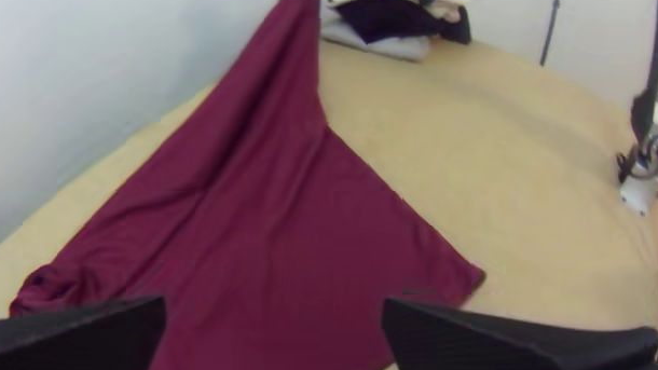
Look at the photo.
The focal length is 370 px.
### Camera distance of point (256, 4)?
75.8 centimetres

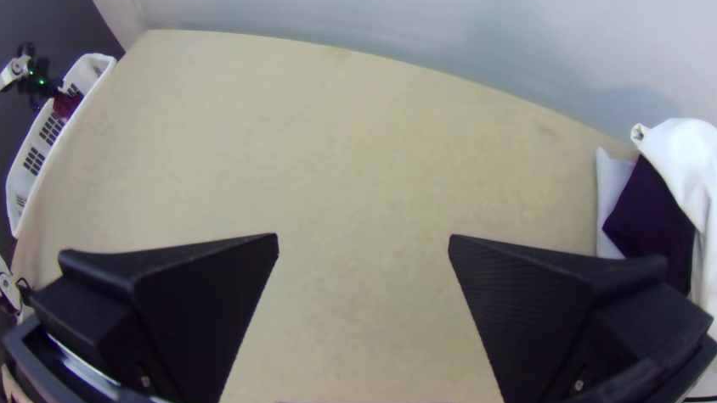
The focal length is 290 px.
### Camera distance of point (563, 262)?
5.5 centimetres

